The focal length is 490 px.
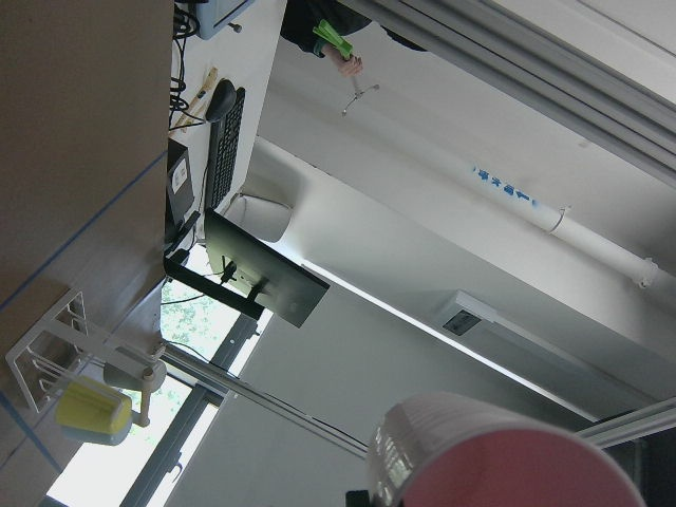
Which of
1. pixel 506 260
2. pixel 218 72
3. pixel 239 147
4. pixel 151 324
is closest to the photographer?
pixel 218 72

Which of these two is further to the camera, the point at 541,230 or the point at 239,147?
the point at 541,230

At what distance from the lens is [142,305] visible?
108.0 centimetres

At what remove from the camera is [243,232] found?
105.6cm

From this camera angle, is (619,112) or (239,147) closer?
(619,112)

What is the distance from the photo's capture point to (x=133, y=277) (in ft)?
3.117

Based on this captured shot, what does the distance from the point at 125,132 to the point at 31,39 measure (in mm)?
228

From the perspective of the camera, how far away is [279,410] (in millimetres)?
1390

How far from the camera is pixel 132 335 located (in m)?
1.134

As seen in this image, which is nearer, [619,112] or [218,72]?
[619,112]

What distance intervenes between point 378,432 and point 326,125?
2438mm

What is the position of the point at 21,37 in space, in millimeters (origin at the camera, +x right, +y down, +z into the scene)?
(-265, -183, 408)

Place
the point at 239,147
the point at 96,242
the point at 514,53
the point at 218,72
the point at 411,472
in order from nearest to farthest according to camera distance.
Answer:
the point at 411,472 < the point at 514,53 < the point at 96,242 < the point at 218,72 < the point at 239,147

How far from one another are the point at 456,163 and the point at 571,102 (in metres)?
2.120

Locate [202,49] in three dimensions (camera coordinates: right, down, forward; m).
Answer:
(-0.268, -0.408, 0.966)

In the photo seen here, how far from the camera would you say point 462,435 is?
171 millimetres

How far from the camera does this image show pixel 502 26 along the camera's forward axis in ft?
1.473

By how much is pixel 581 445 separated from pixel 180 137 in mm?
1045

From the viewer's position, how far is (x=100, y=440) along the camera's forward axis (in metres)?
0.740

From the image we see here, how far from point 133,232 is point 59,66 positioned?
1.332 ft

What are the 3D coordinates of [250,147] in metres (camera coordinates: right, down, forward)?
(-0.298, -0.371, 1.670)

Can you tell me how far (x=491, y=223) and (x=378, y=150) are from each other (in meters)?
0.700

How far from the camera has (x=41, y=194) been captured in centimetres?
54.7
